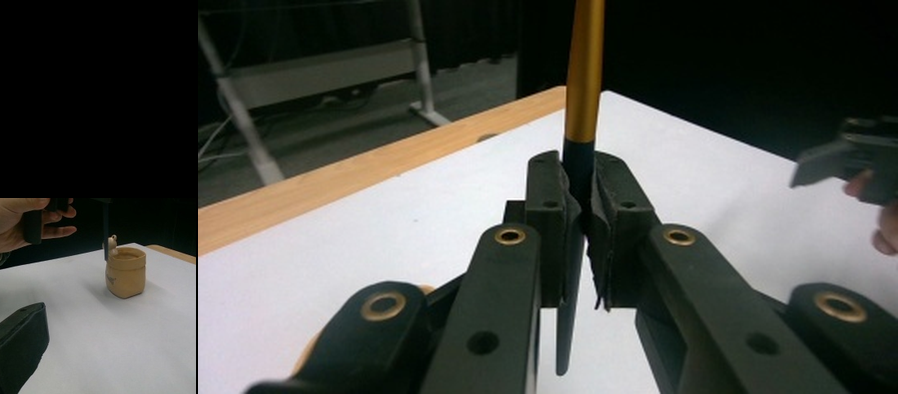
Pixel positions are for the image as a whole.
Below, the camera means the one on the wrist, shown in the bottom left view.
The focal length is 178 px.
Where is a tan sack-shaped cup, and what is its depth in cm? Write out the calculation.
Pixel: (125, 273)
Opposite edges: (105, 272), (145, 272)
Apparent size = 145 - 105 = 40 px
Physical size ≈ 7.3 cm
Distance from the camera = focal length · physical size / apparent size = 178 · 7.3 / 40 = 32.5 cm
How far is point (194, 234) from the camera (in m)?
1.419
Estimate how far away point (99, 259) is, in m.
0.531
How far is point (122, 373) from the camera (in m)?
0.200
